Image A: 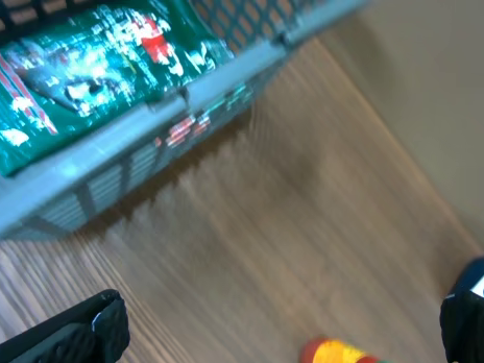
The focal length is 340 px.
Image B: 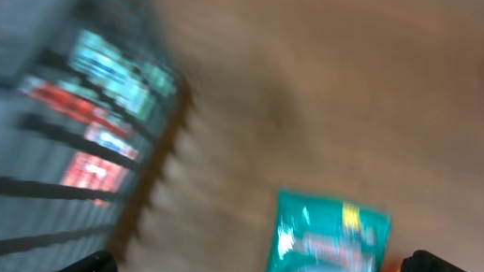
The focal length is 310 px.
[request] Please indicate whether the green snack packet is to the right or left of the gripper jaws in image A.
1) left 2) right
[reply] 1
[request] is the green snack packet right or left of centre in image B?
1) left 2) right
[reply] 2
